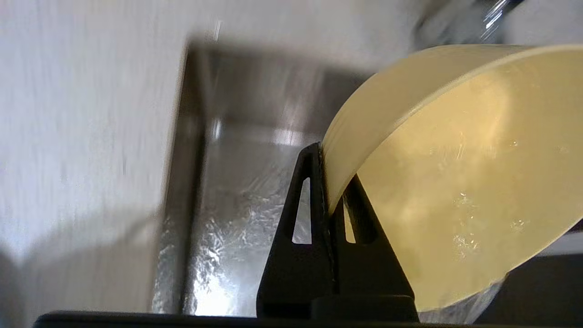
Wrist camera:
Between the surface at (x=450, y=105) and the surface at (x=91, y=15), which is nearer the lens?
the surface at (x=450, y=105)
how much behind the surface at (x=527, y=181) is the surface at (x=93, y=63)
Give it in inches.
about 4.0 inches
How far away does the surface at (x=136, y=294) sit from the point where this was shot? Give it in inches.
about 8.6 inches
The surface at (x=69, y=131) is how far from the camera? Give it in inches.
about 9.0 inches
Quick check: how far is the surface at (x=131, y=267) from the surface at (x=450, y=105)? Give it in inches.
about 9.3 inches
